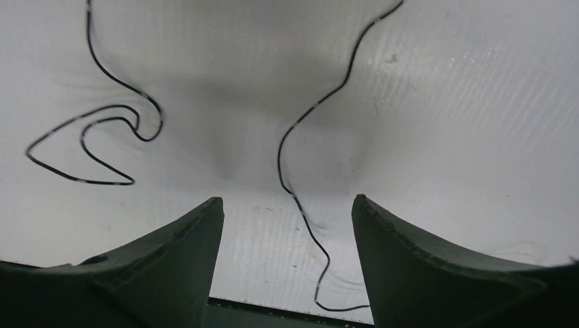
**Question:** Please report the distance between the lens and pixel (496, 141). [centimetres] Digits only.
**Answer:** 15

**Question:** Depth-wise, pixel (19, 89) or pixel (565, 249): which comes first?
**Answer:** pixel (19, 89)

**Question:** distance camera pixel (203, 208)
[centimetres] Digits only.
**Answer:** 13

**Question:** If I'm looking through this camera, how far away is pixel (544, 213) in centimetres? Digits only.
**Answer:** 17

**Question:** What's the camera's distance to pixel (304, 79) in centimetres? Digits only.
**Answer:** 14

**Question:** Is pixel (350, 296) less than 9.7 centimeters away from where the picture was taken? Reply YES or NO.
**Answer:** NO

